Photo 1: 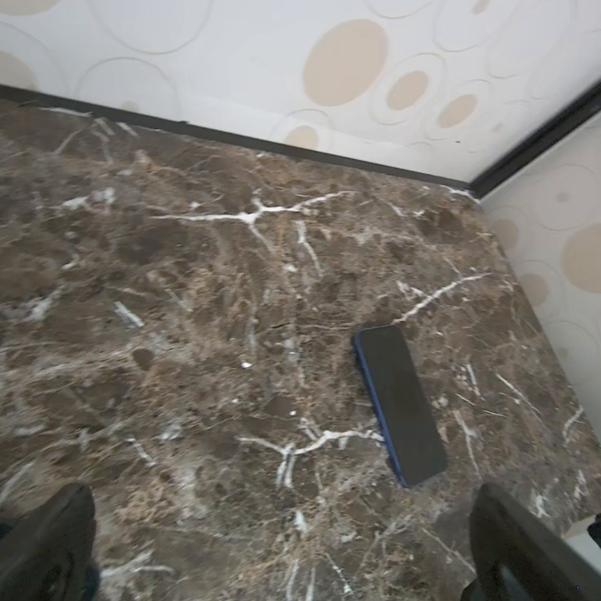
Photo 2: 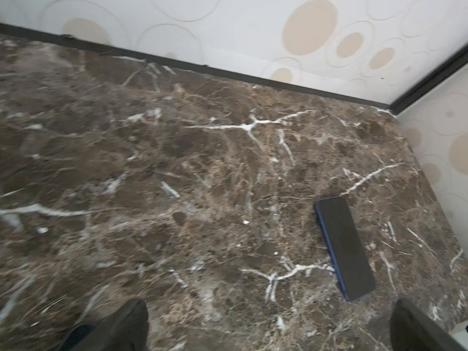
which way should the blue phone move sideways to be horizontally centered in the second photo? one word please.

left

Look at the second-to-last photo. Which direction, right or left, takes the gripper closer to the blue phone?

right

